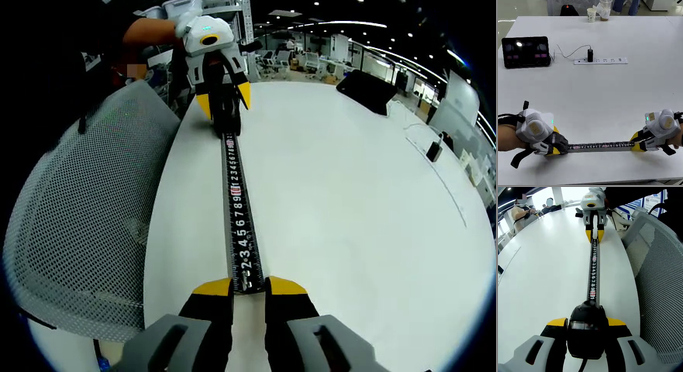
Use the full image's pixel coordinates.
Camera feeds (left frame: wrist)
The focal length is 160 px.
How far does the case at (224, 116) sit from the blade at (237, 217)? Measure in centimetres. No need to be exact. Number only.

18

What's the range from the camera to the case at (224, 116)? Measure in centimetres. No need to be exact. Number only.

25

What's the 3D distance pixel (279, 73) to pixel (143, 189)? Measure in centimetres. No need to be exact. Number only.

408

